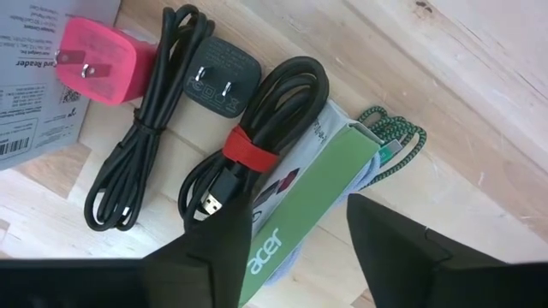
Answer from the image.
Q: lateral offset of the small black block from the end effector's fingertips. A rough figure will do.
That's 31 mm left.

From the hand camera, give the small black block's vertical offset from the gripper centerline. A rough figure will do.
You need 49 mm up.

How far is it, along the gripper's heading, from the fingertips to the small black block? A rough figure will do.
Close to 43 mm.

